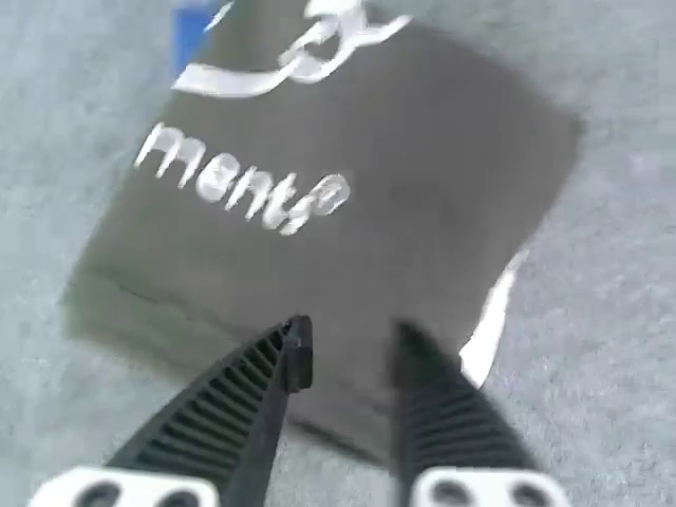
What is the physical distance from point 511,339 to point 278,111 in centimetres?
18.4

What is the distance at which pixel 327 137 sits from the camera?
0.619 feet

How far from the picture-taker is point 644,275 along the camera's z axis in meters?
0.28

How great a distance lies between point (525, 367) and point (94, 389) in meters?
0.23

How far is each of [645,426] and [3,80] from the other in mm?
400

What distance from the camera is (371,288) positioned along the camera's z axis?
0.19 m

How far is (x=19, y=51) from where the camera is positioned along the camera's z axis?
221 millimetres

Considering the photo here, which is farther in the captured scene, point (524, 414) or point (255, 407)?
point (524, 414)

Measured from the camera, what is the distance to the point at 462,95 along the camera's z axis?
0.19 m

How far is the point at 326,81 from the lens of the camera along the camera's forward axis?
0.618 ft

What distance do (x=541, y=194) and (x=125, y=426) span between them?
0.23 meters

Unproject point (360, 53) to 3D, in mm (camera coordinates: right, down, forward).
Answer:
(5, -79, 189)

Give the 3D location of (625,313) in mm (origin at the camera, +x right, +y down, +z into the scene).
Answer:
(165, 35, 284)

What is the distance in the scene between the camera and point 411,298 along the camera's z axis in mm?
188

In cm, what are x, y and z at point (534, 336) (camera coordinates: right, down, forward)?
(10.9, 4.8, 27.8)

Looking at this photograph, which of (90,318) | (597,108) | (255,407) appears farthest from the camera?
(597,108)

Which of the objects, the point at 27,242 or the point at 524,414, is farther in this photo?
the point at 524,414

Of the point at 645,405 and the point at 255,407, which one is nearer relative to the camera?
the point at 255,407

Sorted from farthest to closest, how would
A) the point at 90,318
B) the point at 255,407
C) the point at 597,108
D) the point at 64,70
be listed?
the point at 597,108 > the point at 64,70 > the point at 90,318 > the point at 255,407

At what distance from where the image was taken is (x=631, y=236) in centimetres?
27.9

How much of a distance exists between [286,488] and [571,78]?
27.5 centimetres

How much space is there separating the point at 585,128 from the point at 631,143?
1.18 inches

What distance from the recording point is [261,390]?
0.10m
